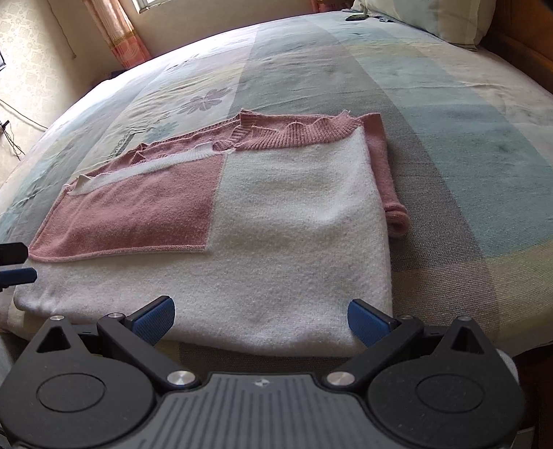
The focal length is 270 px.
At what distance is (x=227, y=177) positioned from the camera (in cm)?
24.3

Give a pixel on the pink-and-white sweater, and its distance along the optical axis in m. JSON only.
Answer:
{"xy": [271, 220], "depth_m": 0.204}

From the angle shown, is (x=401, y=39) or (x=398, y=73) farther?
(x=401, y=39)

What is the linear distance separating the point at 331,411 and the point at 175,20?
283.1cm

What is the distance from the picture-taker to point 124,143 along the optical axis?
17.30 inches

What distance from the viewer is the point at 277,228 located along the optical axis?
0.651ft

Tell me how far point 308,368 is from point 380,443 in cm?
12.3

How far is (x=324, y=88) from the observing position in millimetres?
380

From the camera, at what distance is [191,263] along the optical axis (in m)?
0.20

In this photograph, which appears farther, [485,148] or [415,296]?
[485,148]

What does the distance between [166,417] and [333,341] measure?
11.7cm

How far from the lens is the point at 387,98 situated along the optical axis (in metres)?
0.33

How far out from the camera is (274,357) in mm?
155

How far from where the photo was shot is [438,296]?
6.09 inches

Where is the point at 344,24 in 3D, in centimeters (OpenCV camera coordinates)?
(25.9, -73.6, 76.5)

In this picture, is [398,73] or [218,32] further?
[218,32]

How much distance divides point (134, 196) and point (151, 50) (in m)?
2.68

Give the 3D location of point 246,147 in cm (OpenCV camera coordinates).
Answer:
(-3.1, -8.0, 27.1)
